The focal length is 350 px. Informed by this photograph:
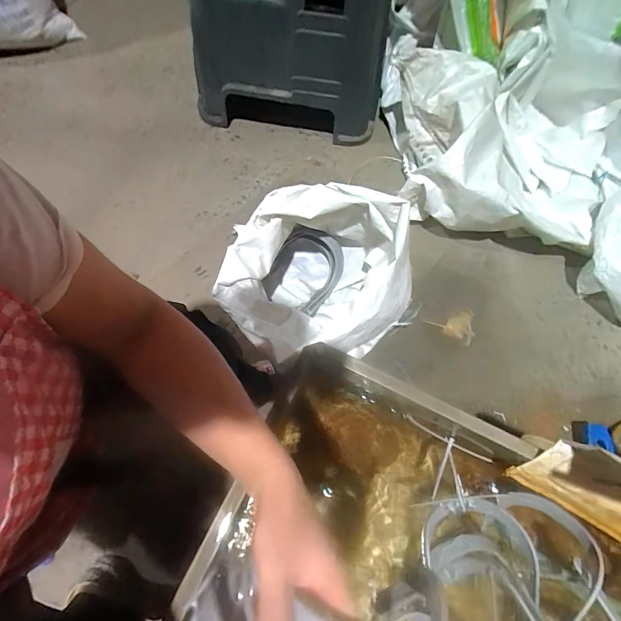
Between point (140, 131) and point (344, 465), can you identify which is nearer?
point (344, 465)

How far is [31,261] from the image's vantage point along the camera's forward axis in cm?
21.4

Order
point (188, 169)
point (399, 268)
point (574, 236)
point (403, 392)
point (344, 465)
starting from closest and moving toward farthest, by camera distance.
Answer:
1. point (403, 392)
2. point (399, 268)
3. point (344, 465)
4. point (574, 236)
5. point (188, 169)

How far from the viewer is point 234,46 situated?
0.932 m

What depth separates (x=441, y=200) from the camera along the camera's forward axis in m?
0.807

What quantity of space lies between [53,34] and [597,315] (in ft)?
6.046

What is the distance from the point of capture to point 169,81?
114.4cm

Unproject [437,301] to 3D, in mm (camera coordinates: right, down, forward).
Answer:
(333, -24, 914)

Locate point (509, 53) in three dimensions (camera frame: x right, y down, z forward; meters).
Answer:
(0.424, -0.548, 0.743)

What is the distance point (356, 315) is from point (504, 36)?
0.747 metres

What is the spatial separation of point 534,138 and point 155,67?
1.175 metres

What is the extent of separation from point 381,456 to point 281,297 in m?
0.411

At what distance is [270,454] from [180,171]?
996 mm

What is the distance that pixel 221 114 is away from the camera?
1.065m

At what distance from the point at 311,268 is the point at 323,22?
0.572m

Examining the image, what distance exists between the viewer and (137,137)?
108.1 cm

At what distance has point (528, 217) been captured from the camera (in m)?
0.762

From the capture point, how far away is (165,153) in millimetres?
1063

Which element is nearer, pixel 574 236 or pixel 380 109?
pixel 574 236

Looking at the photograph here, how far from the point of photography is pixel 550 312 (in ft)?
2.814

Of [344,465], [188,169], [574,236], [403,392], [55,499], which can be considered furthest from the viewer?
[188,169]

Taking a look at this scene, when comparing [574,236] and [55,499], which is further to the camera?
[574,236]

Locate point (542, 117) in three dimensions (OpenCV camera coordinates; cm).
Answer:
(62.4, -51.9, 93.7)
